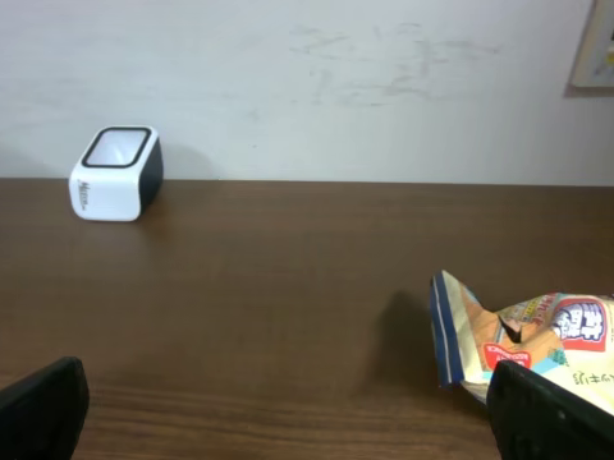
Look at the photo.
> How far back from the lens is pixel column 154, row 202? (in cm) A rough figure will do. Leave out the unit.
57
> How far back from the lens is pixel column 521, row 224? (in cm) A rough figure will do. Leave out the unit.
52
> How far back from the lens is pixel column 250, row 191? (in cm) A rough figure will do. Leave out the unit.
60
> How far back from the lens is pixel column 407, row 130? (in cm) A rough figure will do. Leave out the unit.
61
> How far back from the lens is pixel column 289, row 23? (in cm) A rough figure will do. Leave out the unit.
54
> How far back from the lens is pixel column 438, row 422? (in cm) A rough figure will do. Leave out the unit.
28
